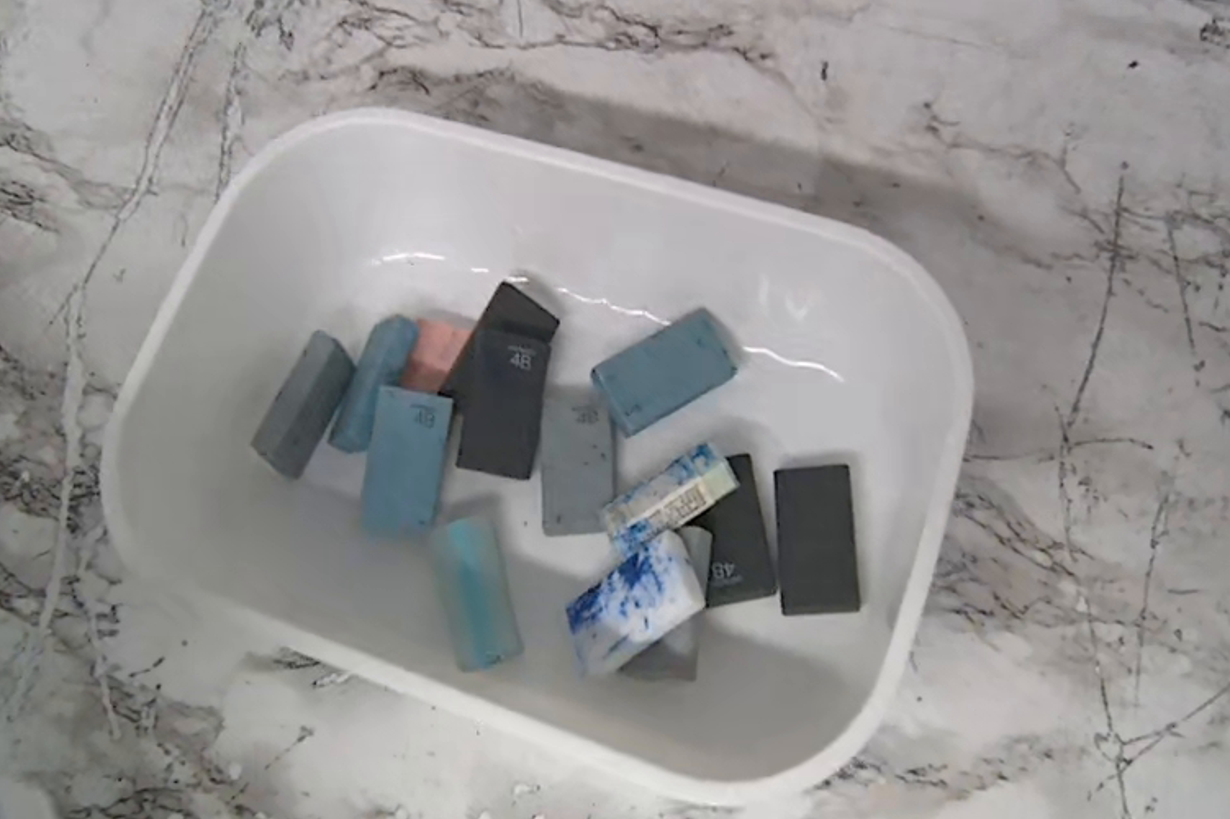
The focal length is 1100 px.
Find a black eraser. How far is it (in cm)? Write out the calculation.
Location: (814, 490)
Edge pixels: (813, 466), (820, 613)
Size in pixels = sqrt((820 - 813)^2 + (613 - 466)^2) = 147 px
True size: about 4.5 cm
Distance from the camera = focal length * true size / size in pixels = 1100 * 4.5 / 147 = 33.7 cm
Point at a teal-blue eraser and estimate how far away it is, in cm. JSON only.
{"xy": [410, 415], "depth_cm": 37.3}
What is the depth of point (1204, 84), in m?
0.41
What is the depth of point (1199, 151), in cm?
40.1
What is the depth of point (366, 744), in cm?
36.6
